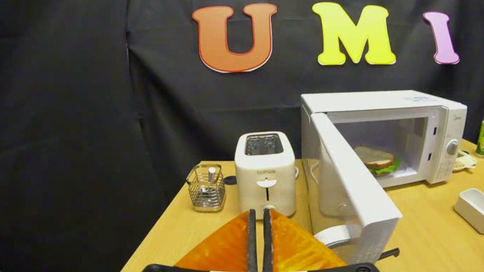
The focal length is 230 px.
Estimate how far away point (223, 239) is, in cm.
10.0
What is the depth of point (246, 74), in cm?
78.8
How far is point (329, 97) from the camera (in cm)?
59.4
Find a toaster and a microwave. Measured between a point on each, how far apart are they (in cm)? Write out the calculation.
Toaster: at (265, 173), depth ≈ 40.3 cm
Microwave: at (411, 129), depth ≈ 52.6 cm
Offset across the image ≈ 40.4 cm
Depth offset = 52.6 − 40.3 = 12.3 cm
Total distance = √(offset across the image² + depth offset²) = √(40.4² + 12.3²) = 42.2 cm
